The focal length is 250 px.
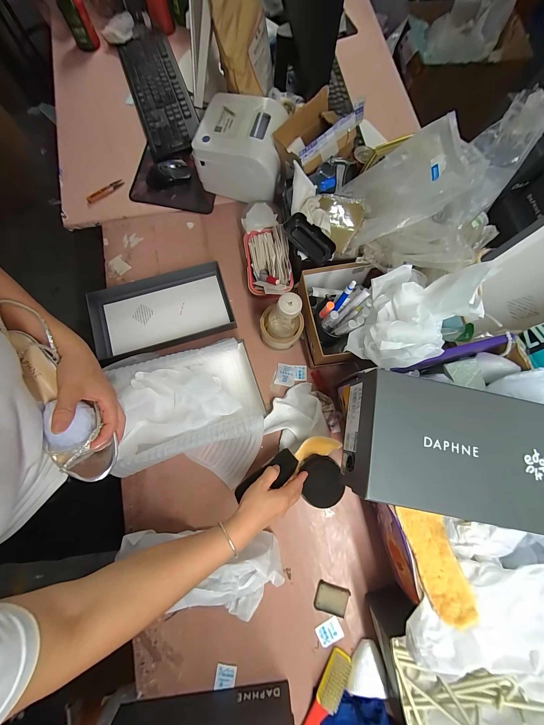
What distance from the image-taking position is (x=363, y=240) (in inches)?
18.60

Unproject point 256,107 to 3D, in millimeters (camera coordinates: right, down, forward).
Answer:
(-33, -551, 541)

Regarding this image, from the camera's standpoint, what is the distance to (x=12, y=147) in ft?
3.998

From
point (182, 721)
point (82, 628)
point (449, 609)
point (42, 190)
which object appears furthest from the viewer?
point (42, 190)

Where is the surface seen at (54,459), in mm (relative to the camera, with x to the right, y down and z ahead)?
(-301, 134, 346)

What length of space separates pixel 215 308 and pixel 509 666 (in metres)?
0.733

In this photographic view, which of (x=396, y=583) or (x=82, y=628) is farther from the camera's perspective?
(x=396, y=583)

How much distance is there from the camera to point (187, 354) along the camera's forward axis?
0.480 m

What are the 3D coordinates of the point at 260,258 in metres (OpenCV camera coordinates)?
(-0.025, -0.237, 0.572)

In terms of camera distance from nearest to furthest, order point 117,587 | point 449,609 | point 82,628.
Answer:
1. point 82,628
2. point 117,587
3. point 449,609

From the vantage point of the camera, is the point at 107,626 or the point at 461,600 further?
the point at 461,600

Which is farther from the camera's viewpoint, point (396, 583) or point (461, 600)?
point (396, 583)

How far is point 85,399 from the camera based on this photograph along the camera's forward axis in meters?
0.347

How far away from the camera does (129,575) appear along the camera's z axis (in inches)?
12.10

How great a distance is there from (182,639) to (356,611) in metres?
0.324

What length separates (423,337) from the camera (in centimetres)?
37.8

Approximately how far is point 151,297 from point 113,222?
0.229 metres

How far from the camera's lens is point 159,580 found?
1.016ft

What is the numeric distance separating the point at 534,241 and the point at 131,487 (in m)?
0.876

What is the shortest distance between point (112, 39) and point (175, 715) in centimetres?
149.6

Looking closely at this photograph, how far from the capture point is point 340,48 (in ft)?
2.488

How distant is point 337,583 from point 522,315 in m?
0.625

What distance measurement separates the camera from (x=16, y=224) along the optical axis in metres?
1.334
